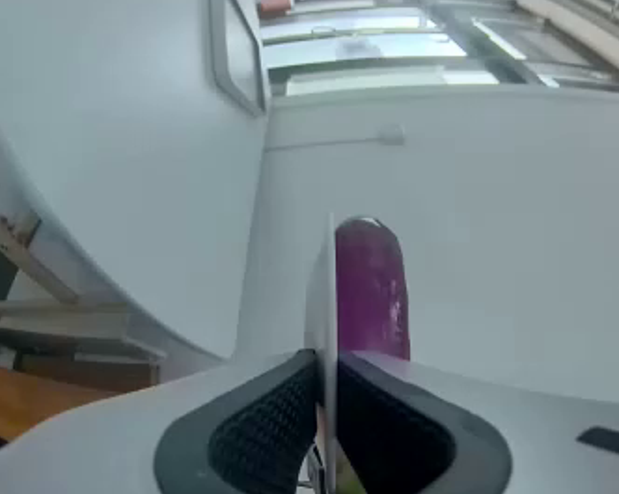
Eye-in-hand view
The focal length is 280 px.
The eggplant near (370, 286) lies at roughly one hundred twenty-two millimetres from the camera.
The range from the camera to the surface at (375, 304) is one hundred twenty-one millimetres.
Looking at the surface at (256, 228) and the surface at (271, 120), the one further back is the surface at (271, 120).
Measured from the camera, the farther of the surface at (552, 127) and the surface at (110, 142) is the surface at (552, 127).
